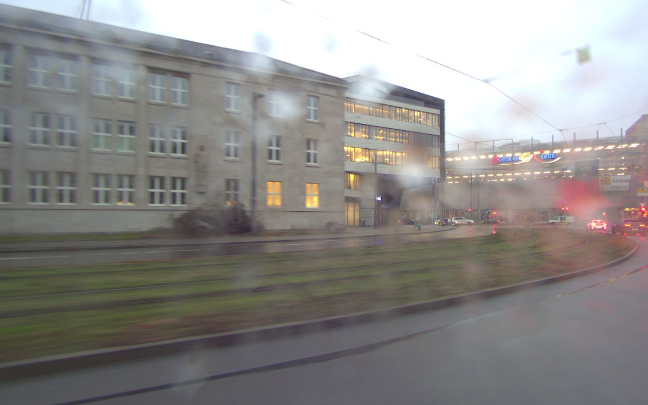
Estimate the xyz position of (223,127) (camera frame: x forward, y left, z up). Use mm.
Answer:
(27148, 7512, 5348)

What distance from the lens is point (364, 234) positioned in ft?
84.8

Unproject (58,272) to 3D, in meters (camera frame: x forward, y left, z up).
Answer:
(7.73, 5.62, -1.44)

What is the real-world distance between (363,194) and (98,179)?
3916 cm

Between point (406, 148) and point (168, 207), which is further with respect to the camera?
point (406, 148)

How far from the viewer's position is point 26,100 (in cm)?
2261

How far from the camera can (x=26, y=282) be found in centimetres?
662

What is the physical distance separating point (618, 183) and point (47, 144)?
70.7 meters

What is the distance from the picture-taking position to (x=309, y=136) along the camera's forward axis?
30070 millimetres

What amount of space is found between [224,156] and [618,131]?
5991 centimetres

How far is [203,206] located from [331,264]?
19164 millimetres

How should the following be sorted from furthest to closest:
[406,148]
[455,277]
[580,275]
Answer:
1. [406,148]
2. [580,275]
3. [455,277]

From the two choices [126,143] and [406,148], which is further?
[406,148]

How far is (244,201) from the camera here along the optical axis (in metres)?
27.6

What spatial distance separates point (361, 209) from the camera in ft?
195

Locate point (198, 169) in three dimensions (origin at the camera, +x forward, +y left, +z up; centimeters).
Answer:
(2605, 893, 227)

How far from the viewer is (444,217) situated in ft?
200

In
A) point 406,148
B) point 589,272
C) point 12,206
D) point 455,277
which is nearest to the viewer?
point 455,277

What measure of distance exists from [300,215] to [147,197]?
1115 cm

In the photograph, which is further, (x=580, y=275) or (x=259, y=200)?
(x=259, y=200)

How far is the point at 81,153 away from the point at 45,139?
252 inches

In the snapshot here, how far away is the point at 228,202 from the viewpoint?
27.3 metres

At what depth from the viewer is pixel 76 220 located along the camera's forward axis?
2313 centimetres
